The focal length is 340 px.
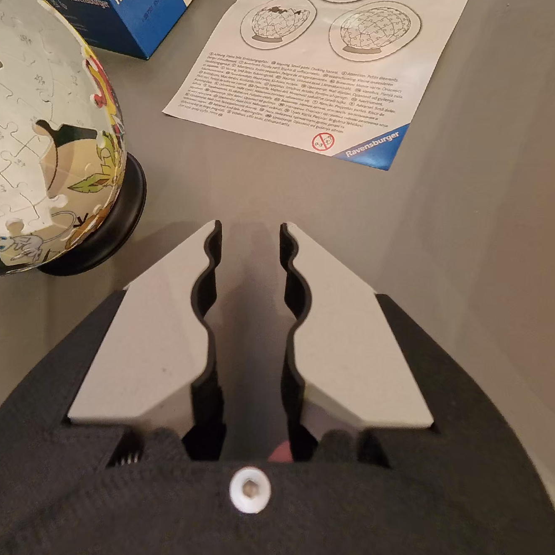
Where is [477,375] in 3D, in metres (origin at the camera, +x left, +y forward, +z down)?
(-0.074, 0.138, 0.036)

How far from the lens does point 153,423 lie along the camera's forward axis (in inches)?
2.51

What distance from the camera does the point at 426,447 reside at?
0.209ft

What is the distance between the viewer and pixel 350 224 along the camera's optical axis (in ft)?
0.543

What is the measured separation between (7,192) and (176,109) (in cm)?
11.8

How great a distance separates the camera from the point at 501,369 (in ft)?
0.448

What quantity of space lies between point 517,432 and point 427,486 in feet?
0.314

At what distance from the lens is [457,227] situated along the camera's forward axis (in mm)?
155

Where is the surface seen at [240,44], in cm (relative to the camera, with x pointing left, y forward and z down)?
(2.6, 21.8, -15.9)

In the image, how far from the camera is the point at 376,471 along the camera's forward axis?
5.5 centimetres

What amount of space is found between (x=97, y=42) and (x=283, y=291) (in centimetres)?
25.5

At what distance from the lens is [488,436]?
0.066 m

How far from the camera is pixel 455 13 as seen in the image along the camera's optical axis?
0.623 ft

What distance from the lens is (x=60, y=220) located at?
0.132 metres

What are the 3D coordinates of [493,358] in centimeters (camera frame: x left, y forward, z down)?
(-8.1, 13.8, 3.0)
